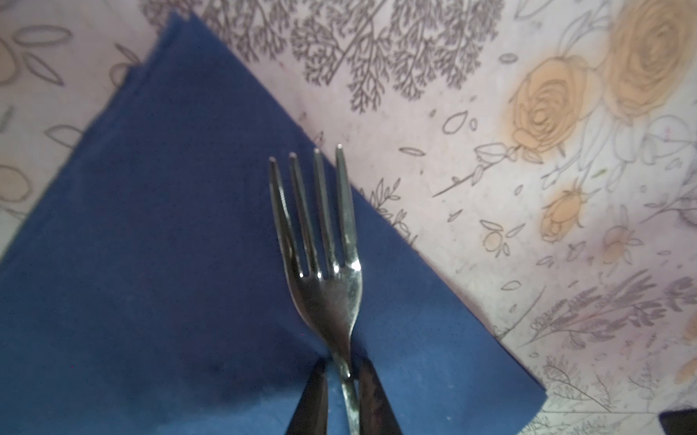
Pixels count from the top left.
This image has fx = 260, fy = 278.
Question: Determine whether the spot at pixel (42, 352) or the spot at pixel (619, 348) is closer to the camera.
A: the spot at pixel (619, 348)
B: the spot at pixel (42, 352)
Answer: B

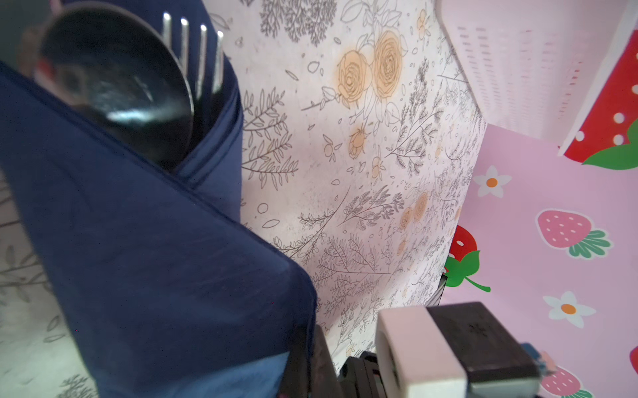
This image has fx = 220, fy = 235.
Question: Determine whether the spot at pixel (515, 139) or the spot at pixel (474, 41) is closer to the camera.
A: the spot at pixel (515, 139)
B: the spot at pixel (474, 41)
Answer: B

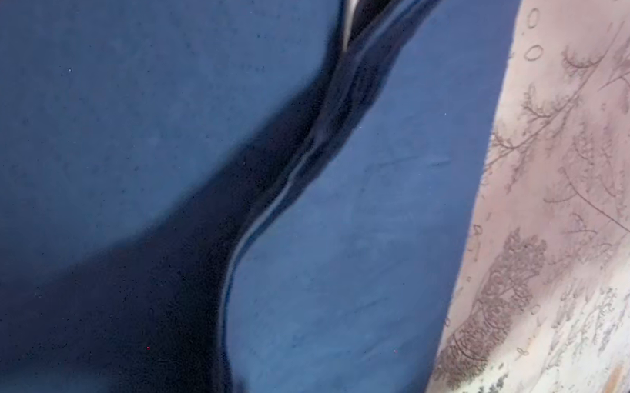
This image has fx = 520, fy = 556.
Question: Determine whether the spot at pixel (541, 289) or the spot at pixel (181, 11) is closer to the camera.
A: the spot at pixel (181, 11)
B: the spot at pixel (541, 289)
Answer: A

